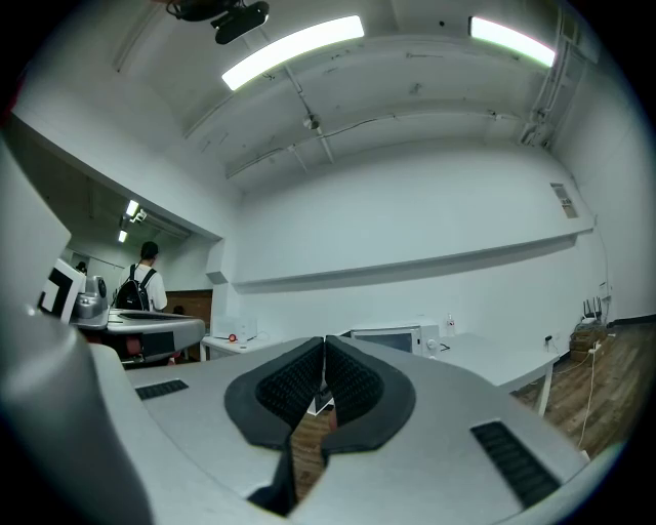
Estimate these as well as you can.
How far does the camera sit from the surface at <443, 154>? The camera is 1.45 meters from the surface at <443, 154>.
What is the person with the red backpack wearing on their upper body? The backpack is black; the top is white.
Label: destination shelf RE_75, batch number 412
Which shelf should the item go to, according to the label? Shelf RE_75
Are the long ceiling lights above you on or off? The long ceiling lights are on.
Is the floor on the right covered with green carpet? No, it looks like brown wood.
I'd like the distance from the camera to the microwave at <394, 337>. About 0.65 meters from the camera.
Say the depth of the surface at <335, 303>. 1.52 meters.
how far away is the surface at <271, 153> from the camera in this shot 1.78 meters from the camera.
